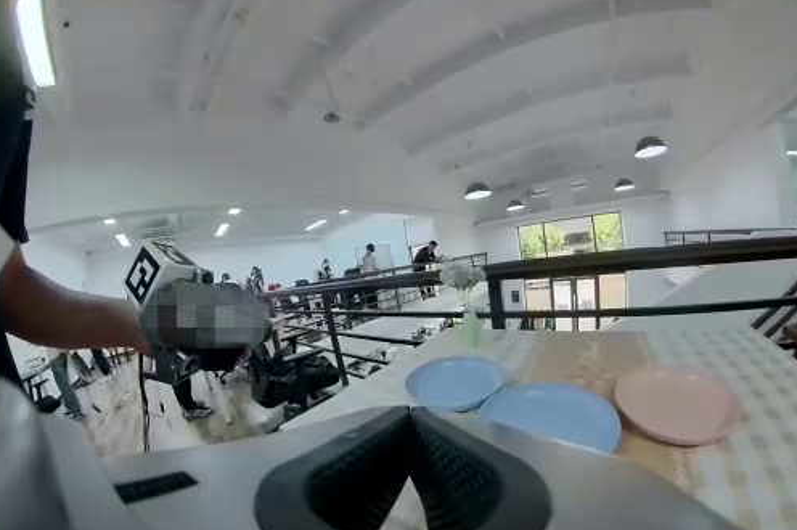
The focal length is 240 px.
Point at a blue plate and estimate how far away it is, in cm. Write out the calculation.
Pixel: (457, 383)
Edge pixels: (407, 384), (502, 384)
Size in the image = 502 - 407 = 95 px
True size: about 23.4 cm
Distance = focal length * true size / size in the image = 240 * 23.4 / 95 = 59.1 cm
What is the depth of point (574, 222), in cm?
514.2
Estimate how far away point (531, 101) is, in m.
3.03
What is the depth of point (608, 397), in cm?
40.0
